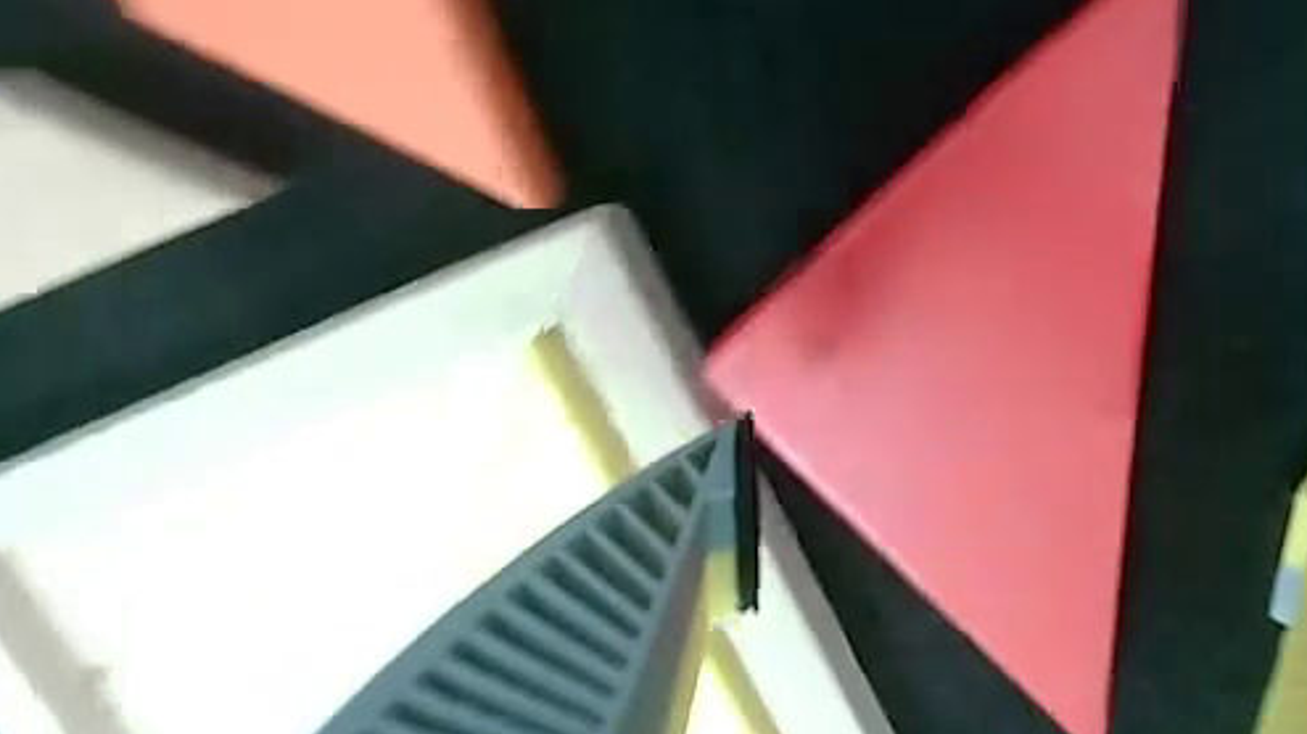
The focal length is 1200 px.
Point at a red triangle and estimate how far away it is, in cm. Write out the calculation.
Position in the image: (941, 370)
Endpoints: (757, 304), (1141, 344)
Size in the image = √((1141 - 757)² + (344 - 304)²) = 386 px
True size ≈ 4.4 cm
Depth = focal length × true size / size in the image = 1200 × 4.4 / 386 = 13.7 cm
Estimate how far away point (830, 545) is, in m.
0.152
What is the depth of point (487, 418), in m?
0.152
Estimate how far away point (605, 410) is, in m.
0.147
